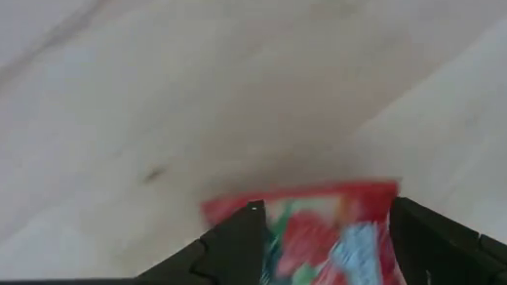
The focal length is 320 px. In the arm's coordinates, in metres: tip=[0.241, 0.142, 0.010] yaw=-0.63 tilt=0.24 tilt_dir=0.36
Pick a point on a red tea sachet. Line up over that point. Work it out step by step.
Red tea sachet: at (322, 251)
Where the gripper would land: (314, 191)
Error right in the picture ≈ 0.003 m
Error up in the picture ≈ -0.024 m
Picture right, in the arm's axes = (cos(yaw), sin(yaw)) = (cos(-0.63), sin(-0.63)) = (0.808, -0.589)
Picture up, in the arm's axes = (-sin(yaw), cos(yaw)) = (0.589, 0.808)
Move = error right × picture right + error up × picture up = 0.003 × (0.808, -0.589) + (-0.024) × (0.589, 0.808) = (-0.012, -0.021) m
New position = tip + move = (0.241, 0.142) + (-0.012, -0.021) = (0.229, 0.121) m
Distance to move = √((-0.012)² + (-0.021)²) = 0.024 m
Lined up already (within 0.02 m)? 0.024 ≥ 0.02, so no
